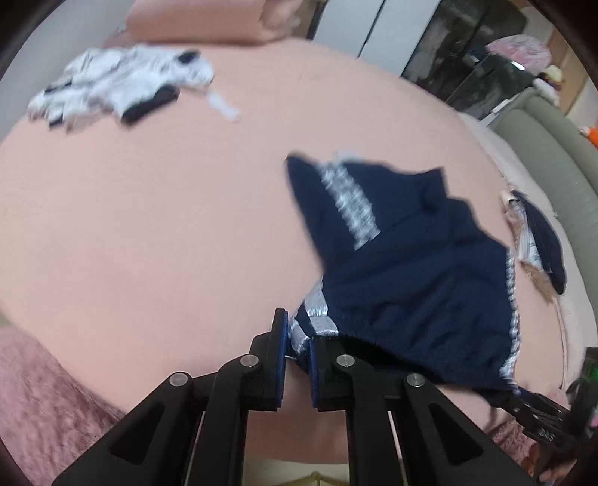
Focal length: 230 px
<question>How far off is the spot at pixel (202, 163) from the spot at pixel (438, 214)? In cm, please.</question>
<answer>24.2 centimetres</answer>
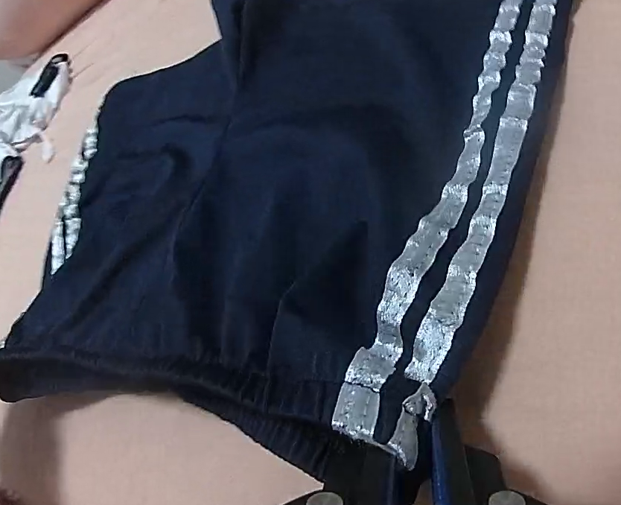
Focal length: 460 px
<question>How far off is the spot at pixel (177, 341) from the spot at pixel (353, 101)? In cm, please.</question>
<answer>12.5 centimetres</answer>
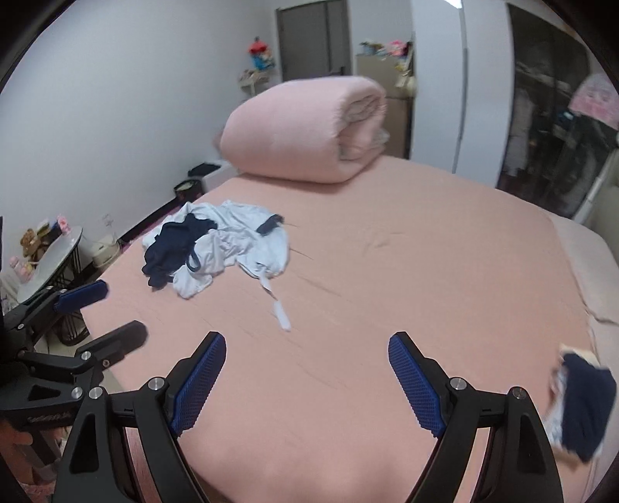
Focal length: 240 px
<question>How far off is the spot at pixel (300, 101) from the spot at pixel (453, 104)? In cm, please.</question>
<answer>144.9 centimetres</answer>
